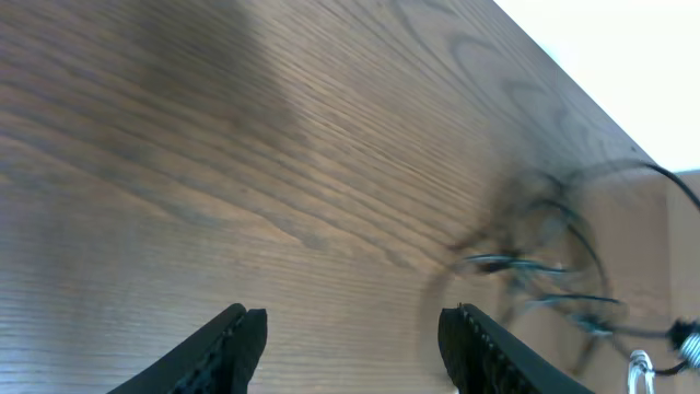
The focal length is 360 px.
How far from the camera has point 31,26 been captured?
17.8 cm

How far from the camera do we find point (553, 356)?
17.89 inches

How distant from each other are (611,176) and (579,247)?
20.4cm

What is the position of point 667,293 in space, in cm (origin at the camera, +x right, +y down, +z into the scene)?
(68.7, 20.9, 76.7)

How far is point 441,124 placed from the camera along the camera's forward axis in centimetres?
36.2

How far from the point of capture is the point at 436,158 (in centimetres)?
35.4

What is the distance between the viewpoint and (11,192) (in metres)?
0.168

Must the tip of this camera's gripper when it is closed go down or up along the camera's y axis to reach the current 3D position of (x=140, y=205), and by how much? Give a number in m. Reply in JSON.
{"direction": "up", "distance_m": 0.030}

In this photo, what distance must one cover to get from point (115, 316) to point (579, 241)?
0.577m

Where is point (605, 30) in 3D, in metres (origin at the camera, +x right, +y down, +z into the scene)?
(0.340, -0.226, 0.473)

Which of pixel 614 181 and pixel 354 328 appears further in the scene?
pixel 614 181

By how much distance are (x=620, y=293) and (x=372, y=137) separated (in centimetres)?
57.9

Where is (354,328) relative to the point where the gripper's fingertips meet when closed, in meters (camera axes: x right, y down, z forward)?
(0.003, 0.068, 0.182)

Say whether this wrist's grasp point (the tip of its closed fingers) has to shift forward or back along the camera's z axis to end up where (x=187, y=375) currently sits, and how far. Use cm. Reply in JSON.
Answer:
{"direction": "back", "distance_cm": 3.6}

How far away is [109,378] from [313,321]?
12.2 cm

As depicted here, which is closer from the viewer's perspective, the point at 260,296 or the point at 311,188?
the point at 260,296

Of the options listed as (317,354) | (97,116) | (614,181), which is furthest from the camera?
(614,181)

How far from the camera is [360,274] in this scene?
285 millimetres

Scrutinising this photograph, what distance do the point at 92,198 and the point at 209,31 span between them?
12.7 centimetres

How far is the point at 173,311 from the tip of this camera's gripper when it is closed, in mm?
153

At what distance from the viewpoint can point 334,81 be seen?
28.8 cm

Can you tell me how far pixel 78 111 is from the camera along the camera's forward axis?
186mm

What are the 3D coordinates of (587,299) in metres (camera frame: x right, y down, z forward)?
(0.354, 0.152, 0.529)

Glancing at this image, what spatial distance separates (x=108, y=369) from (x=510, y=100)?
1.547ft

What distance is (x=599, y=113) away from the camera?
62.9cm

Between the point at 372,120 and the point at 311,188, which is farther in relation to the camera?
the point at 372,120

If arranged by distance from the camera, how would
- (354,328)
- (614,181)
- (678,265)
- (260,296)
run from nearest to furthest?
(260,296) < (354,328) < (614,181) < (678,265)
